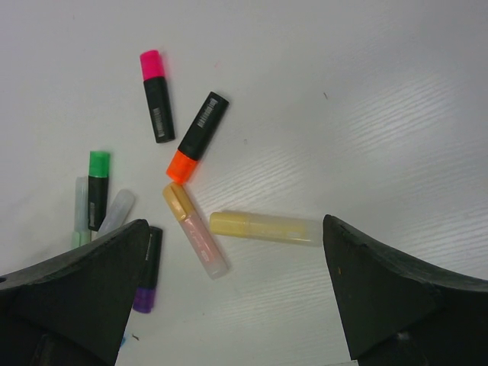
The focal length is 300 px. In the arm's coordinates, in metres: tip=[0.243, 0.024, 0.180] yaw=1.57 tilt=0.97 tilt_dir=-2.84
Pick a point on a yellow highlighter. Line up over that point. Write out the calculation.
Yellow highlighter: at (300, 232)
Going straight down, the gripper lands at: (307, 208)
Offset right in the picture ≈ -0.004 m
Offset up in the picture ≈ -0.022 m
Picture right, in the arm's axes = (cos(yaw), sin(yaw)) = (cos(1.57), sin(1.57)) = (0.001, 1.000)
Picture up, in the arm's axes = (-sin(yaw), cos(yaw)) = (-1.000, 0.001)
Move = offset right · picture right + offset up · picture up = -0.004 · (0.001, 1.000) + (-0.022) · (-1.000, 0.001) = (0.022, -0.004) m
Goal = tip + move = (0.243, 0.024) + (0.022, -0.004) = (0.265, 0.020) m
Length of the move = √(0.022² + (-0.004)²) = 0.022 m
Lined up to begin with (within 0.02 m)? 0.022 ≥ 0.02, so no
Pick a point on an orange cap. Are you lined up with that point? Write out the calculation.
Orange cap: at (181, 167)
Going straight down, the gripper lands at: (307, 208)
Offset right in the picture ≈ -0.133 m
Offset up in the picture ≈ 0.045 m
Picture right, in the arm's axes = (cos(yaw), sin(yaw)) = (cos(1.57), sin(1.57)) = (0.001, 1.000)
Picture up, in the arm's axes = (-sin(yaw), cos(yaw)) = (-1.000, 0.001)
Move = offset right · picture right + offset up · picture up = -0.133 · (0.001, 1.000) + 0.045 · (-1.000, 0.001) = (-0.045, -0.133) m
Goal = tip + move = (0.243, 0.024) + (-0.045, -0.133) = (0.198, -0.109) m
Length of the move = √((-0.045)² + (-0.133)²) = 0.140 m
Lined up (within 0.02 m)? 0.140 ≥ 0.02, so no
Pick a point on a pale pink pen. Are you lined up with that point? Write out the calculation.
Pale pink pen: at (178, 201)
Going straight down, the gripper lands at: (307, 208)
Offset right in the picture ≈ -0.139 m
Offset up in the picture ≈ 0.008 m
Picture right, in the arm's axes = (cos(yaw), sin(yaw)) = (cos(1.57), sin(1.57)) = (0.001, 1.000)
Picture up, in the arm's axes = (-sin(yaw), cos(yaw)) = (-1.000, 0.001)
Move = offset right · picture right + offset up · picture up = -0.139 · (0.001, 1.000) + 0.008 · (-1.000, 0.001) = (-0.008, -0.139) m
Goal = tip + move = (0.243, 0.024) + (-0.008, -0.139) = (0.235, -0.115) m
Length of the move = √((-0.008)² + (-0.139)²) = 0.139 m
Lined up (within 0.02 m)? 0.139 ≥ 0.02, so no
